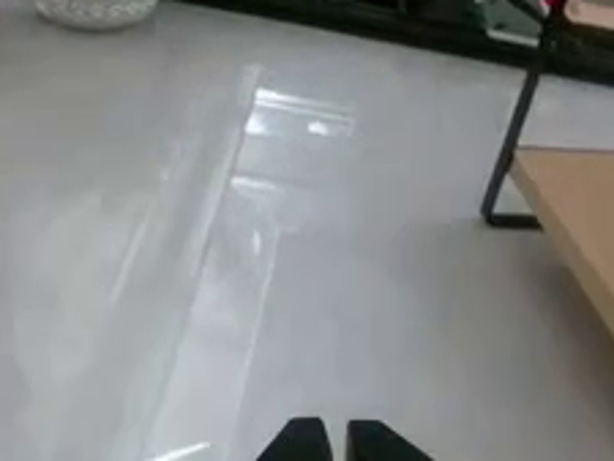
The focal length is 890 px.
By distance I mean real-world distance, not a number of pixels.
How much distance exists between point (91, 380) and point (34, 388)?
2.3 cm

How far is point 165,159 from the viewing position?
50.1 cm

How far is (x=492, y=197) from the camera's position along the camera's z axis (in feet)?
1.648

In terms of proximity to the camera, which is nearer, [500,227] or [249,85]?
[500,227]

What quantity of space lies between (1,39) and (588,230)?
39.4 centimetres

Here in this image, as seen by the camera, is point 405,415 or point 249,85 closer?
point 405,415

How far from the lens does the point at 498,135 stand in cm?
58.7

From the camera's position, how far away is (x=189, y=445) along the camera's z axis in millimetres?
332

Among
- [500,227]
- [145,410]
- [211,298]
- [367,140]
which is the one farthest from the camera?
[367,140]

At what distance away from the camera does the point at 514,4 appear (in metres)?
0.686

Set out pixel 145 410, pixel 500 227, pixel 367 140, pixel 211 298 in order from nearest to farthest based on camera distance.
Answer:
pixel 145 410 < pixel 211 298 < pixel 500 227 < pixel 367 140

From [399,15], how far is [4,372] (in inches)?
17.66

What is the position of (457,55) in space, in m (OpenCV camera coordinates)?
(0.111, -0.129, 0.684)

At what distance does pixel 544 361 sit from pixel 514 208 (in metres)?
0.127

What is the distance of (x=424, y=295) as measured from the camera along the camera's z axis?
0.436m

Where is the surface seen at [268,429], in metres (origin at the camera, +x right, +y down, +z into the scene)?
(-0.015, 0.079, 0.346)

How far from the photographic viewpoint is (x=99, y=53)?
1.950ft

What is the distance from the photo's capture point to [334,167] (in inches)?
20.54

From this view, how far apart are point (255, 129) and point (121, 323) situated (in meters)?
0.195

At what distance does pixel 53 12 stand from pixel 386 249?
0.970 feet

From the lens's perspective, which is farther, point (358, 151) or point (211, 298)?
point (358, 151)

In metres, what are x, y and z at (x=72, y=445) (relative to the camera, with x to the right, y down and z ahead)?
(-0.088, 0.080, 0.323)

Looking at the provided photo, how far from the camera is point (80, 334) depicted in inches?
14.74
